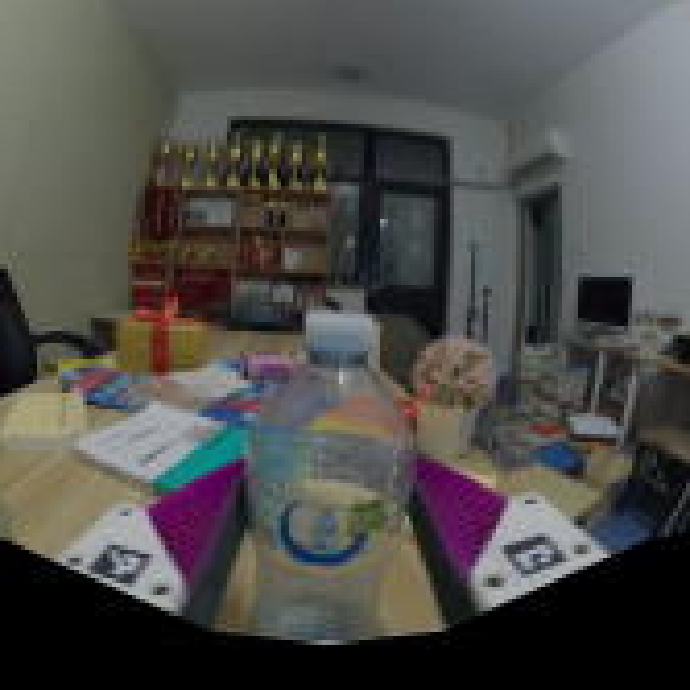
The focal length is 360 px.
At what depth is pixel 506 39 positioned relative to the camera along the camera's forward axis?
70.51 inches

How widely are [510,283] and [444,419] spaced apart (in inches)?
150.36

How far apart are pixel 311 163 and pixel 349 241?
0.855 meters

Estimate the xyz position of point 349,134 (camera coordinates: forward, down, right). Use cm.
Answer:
(324.0, -213.9, 6.2)

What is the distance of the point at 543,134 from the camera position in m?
2.483

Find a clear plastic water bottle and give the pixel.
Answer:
(332, 485)

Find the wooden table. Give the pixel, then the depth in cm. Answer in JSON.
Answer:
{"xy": [51, 510], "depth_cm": 22.6}

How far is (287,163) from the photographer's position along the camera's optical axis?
295.9 cm

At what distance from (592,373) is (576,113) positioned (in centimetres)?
223.0

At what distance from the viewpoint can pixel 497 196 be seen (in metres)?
3.565

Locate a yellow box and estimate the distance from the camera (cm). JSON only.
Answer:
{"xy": [163, 345], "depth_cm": 71.5}

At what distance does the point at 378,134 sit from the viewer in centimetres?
328.1

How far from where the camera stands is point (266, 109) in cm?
301.4

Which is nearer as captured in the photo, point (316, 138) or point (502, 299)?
point (316, 138)

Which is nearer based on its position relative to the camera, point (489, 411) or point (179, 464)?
point (179, 464)

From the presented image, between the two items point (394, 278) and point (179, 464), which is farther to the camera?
point (394, 278)

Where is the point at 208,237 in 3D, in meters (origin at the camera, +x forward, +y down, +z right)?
(3.008, -0.962, -1.235)

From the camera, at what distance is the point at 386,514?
10.4 centimetres

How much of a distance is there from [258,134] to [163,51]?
1.352m

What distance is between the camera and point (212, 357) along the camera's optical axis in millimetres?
991
